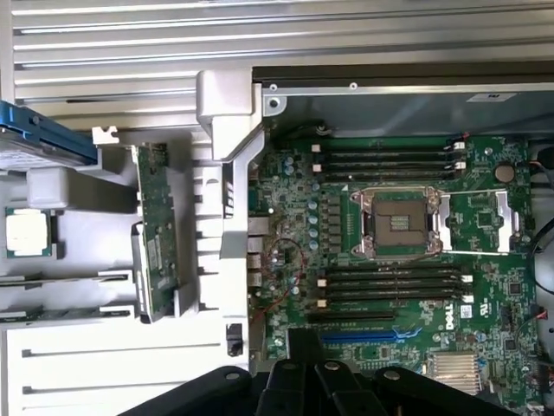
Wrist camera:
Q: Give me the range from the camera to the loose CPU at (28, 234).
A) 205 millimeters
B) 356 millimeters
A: B) 356 millimeters
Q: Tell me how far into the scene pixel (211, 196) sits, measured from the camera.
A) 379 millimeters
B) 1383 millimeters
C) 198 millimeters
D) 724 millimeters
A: A) 379 millimeters
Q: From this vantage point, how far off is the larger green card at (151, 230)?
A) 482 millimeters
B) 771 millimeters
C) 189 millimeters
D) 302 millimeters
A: D) 302 millimeters
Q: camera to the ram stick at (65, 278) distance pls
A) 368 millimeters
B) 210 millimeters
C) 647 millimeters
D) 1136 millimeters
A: A) 368 millimeters
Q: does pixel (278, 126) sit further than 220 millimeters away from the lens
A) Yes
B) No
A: A) Yes
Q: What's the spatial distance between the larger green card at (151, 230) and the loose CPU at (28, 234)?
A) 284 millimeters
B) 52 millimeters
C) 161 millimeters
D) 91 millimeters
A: C) 161 millimeters
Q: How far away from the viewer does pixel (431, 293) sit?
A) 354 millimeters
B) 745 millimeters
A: A) 354 millimeters
